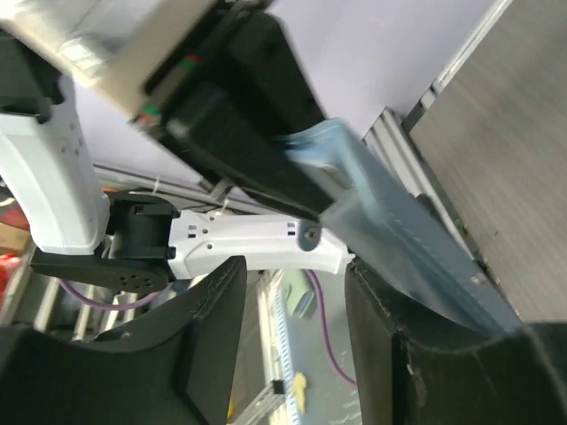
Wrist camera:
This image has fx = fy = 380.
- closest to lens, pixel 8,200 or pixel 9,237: pixel 8,200
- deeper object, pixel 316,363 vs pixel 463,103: pixel 316,363
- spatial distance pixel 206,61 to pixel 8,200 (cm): 53.6
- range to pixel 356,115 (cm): 68.2
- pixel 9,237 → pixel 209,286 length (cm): 431.6
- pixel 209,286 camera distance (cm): 10.8
